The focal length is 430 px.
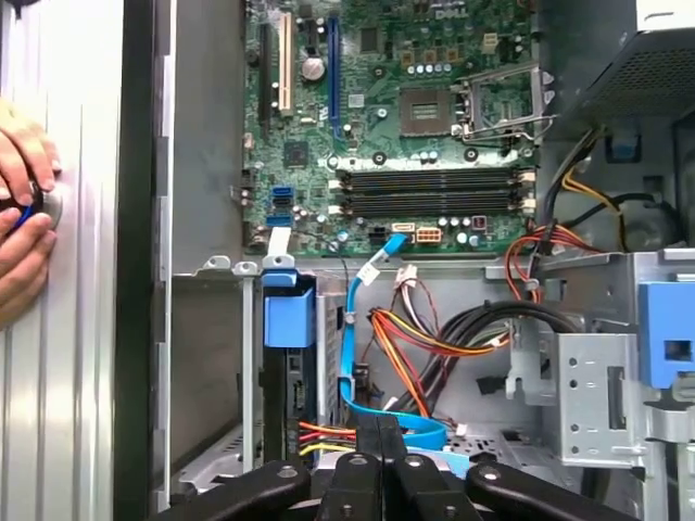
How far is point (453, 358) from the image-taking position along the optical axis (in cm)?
35.6

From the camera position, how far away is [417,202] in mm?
352

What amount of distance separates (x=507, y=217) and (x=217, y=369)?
25.9cm

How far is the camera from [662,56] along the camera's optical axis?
227 millimetres

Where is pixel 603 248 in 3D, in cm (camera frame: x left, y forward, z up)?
(-20.5, 34.2, 1.5)

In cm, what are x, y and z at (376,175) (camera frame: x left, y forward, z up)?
(-2.4, 35.7, 7.6)

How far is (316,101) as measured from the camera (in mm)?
373

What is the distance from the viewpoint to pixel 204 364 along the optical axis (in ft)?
1.013

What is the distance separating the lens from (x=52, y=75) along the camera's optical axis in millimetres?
431

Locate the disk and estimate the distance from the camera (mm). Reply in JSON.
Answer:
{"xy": [290, 393], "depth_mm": 226}

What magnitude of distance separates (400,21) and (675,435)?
0.351 m

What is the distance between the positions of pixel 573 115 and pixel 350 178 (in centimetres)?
17.1

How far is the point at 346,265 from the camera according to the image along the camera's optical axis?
1.213 ft

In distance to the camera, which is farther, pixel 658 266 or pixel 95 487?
pixel 95 487

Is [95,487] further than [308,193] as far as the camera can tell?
Yes

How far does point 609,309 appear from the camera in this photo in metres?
0.221

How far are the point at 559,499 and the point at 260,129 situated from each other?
0.356m

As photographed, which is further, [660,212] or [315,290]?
[660,212]
